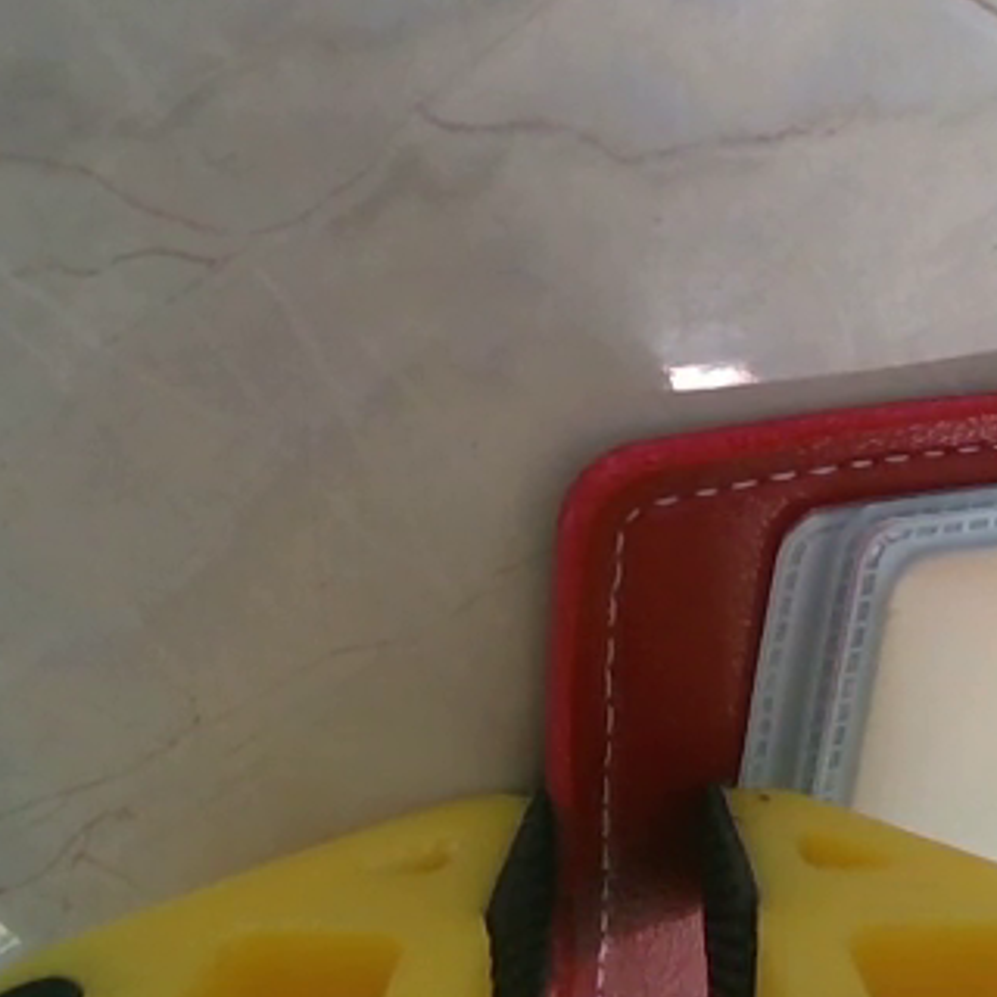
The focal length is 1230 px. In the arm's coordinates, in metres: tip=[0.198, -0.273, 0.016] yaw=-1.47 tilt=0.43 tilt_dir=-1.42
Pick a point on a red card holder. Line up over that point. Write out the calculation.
Red card holder: pixel (671, 531)
Spot straight below the gripper: (625, 850)
Gap right in the picture ≈ 0.002 m
Gap up in the picture ≈ 0.029 m
Picture right, in the arm's axes = (cos(yaw), sin(yaw)) = (cos(-1.47), sin(-1.47)) = (0.101, -0.995)
Picture up, in the arm's axes = (-sin(yaw), cos(yaw)) = (0.995, 0.101)
Move = gap right * picture right + gap up * picture up = 0.002 * (0.101, -0.995) + 0.029 * (0.995, 0.101) = (0.029, 0.001) m
New position = tip + move = (0.198, -0.273) + (0.029, 0.001) = (0.227, -0.272) m
Distance to move = sqrt(0.029^2 + 0.001^2) = 0.029 m
Lined up already (within 0.02 m)? 0.029 >= 0.02, so no
